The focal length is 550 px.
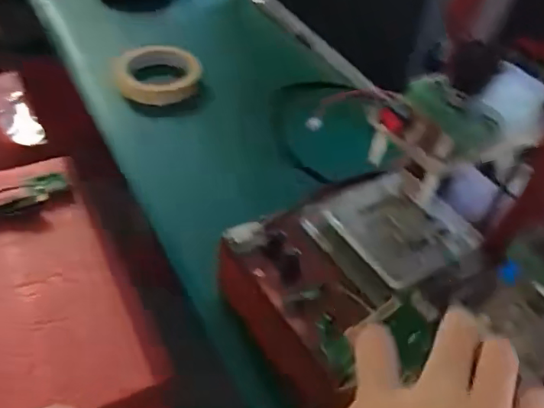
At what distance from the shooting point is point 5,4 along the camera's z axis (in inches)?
52.85

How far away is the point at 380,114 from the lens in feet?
1.155

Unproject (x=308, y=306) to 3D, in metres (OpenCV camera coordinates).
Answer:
(0.025, 0.072, 0.388)

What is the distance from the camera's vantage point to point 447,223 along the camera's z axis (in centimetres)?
42.7

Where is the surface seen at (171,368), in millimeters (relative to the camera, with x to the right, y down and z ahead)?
(-122, 199, 669)

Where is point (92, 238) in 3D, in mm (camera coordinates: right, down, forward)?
(-245, 47, 756)

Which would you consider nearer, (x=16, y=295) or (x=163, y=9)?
(x=16, y=295)

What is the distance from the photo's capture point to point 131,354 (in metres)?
0.653

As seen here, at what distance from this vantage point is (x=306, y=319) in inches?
15.07

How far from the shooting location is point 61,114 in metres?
1.359

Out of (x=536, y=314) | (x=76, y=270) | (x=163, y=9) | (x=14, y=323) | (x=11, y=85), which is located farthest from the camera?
(x=11, y=85)

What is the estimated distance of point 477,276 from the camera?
0.407 m

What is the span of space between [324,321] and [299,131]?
0.351m

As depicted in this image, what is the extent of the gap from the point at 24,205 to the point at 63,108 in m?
0.678

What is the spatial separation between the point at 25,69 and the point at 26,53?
4.2 centimetres

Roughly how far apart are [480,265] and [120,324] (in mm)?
444

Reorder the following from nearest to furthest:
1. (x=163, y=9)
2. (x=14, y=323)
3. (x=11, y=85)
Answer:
(x=14, y=323), (x=163, y=9), (x=11, y=85)

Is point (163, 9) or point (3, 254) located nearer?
point (3, 254)

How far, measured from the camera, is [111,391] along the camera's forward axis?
1.990 ft

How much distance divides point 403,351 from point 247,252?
15.6cm

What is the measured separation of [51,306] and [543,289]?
1.816 ft

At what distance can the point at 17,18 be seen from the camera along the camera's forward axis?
1395mm

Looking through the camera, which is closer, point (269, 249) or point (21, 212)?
point (269, 249)
